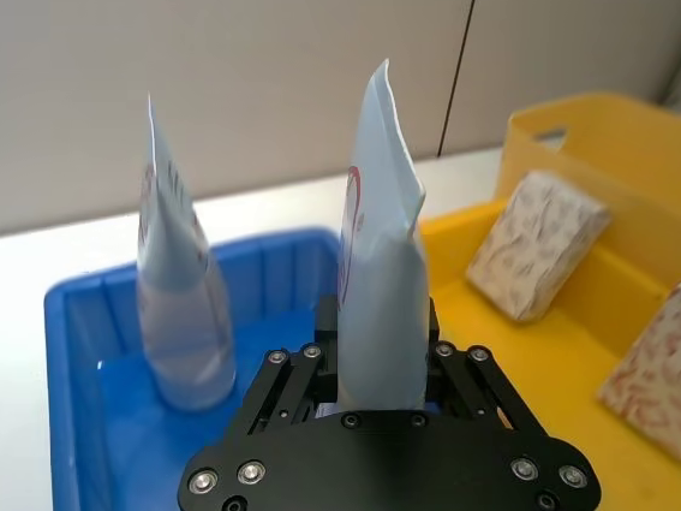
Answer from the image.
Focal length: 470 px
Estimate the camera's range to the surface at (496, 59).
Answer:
50.2 cm
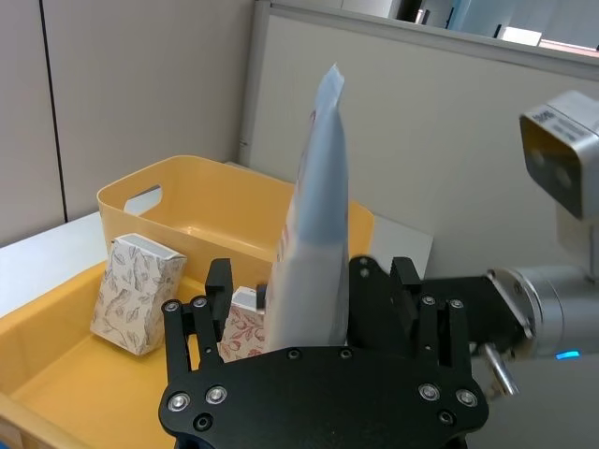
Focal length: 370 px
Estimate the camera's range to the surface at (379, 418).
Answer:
11.0 cm
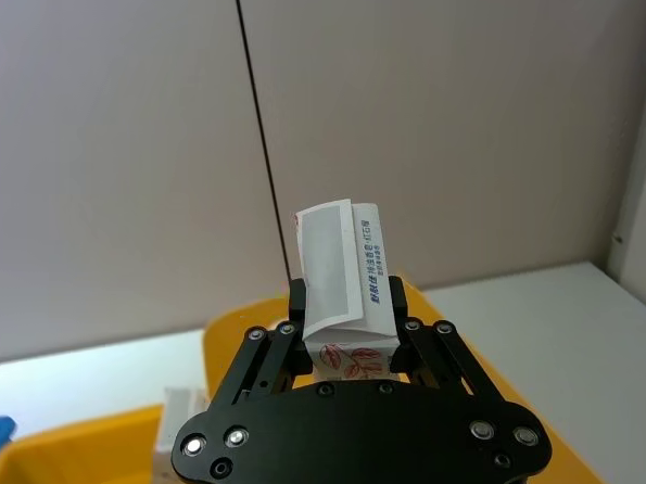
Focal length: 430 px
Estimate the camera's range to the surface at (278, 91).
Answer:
39.7 cm
